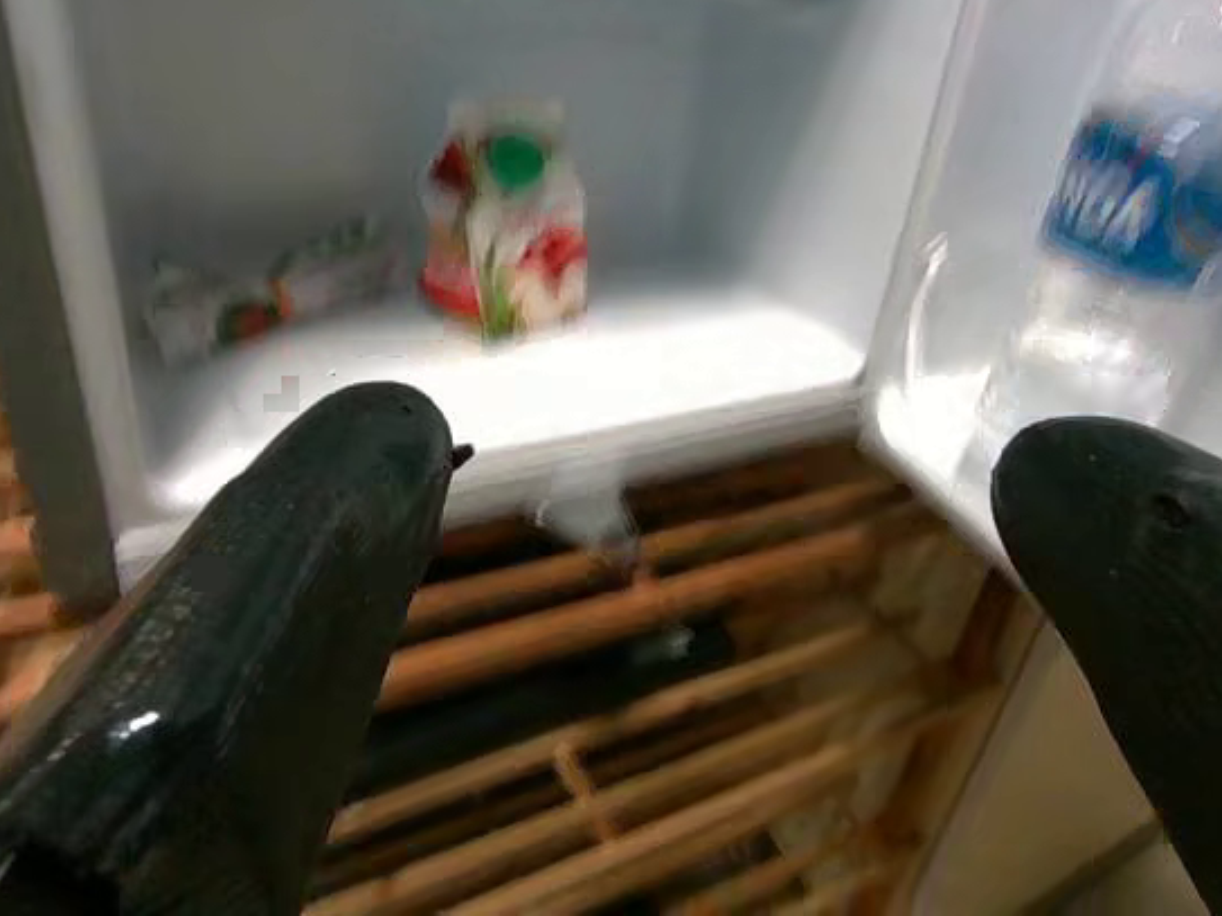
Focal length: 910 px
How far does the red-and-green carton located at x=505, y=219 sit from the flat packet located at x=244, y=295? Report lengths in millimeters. Just about 129mm.
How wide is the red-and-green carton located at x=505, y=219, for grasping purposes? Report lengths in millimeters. Roughly 79mm.
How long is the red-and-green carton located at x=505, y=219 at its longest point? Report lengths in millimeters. around 116mm
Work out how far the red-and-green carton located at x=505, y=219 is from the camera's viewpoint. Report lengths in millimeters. Roughly 445mm.
